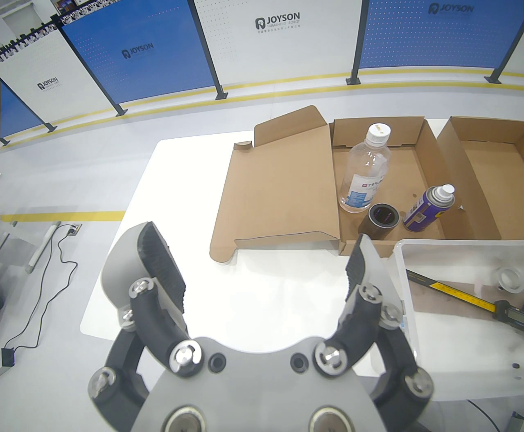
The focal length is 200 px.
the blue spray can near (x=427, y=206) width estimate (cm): 4
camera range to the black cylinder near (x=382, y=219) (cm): 34
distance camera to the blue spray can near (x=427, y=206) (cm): 31
